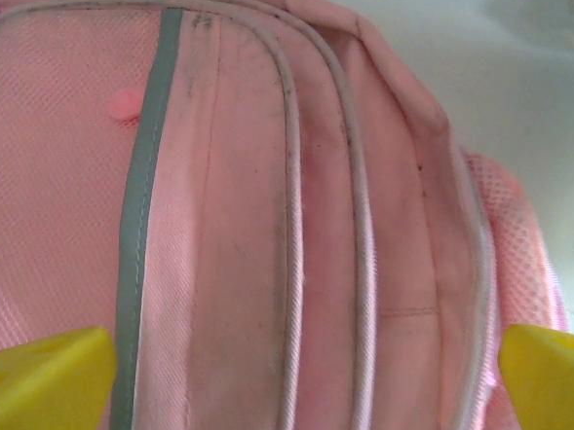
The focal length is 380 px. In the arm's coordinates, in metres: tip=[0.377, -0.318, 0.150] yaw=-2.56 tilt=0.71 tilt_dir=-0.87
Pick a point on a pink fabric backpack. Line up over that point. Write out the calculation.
Pink fabric backpack: pixel (228, 185)
Spot straight below the gripper: (316, 332)
Error right in the picture ≈ -0.028 m
Error up in the picture ≈ 0.047 m
Picture right, in the arm's axes = (cos(yaw), sin(yaw)) = (cos(-2.56), sin(-2.56)) = (-0.836, -0.549)
Picture up, in the arm's axes = (-sin(yaw), cos(yaw)) = (0.549, -0.836)
Move = error right × picture right + error up × picture up = -0.028 × (-0.836, -0.549) + 0.047 × (0.549, -0.836) = (0.049, -0.024) m
Target = tip + move = (0.377, -0.318) + (0.049, -0.024) = (0.426, -0.342) m
Distance to move = √(0.049² + (-0.024)²) = 0.055 m
Lined up before moving (within 0.02 m)? 0.055 ≥ 0.02, so no
